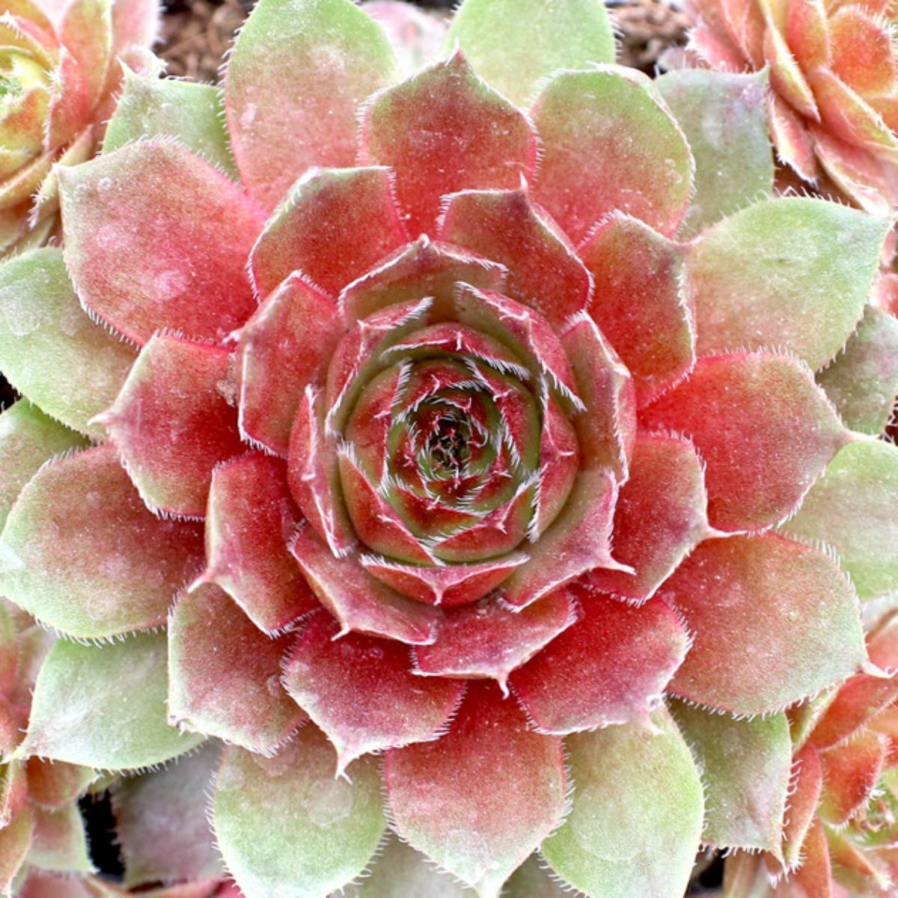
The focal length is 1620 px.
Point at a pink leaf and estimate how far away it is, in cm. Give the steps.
Pixel: (751, 434)
Edge pixels: (697, 364), (802, 497)
Size in the image = √((802 - 697)² + (497 - 364)²) = 169 px
Physical size ≈ 1.5 cm
Distance from the camera = focal length · physical size / size in the image = 1620 · 1.5 / 169 = 14.4 cm
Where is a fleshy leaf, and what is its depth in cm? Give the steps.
Pixel: (785, 278)
Edge pixels: (695, 306), (881, 245)
Size in the image = √((881 - 695)² + (306 - 245)²) = 196 px
Physical size ≈ 1.8 cm
Distance from the camera = focal length · physical size / size in the image = 1620 · 1.8 / 196 = 14.9 cm
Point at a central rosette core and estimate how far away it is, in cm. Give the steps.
Pixel: (455, 439)
Edge pixels: (293, 542), (609, 355)
Size in the image = √((609 - 293)² + (542 - 355)²) = 367 px
Physical size ≈ 3.3 cm
Distance from the camera = focal length · physical size / size in the image = 1620 · 3.3 / 367 = 14.6 cm
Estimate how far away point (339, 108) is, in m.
0.15
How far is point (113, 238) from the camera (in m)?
0.14
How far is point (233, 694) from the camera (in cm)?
13.9
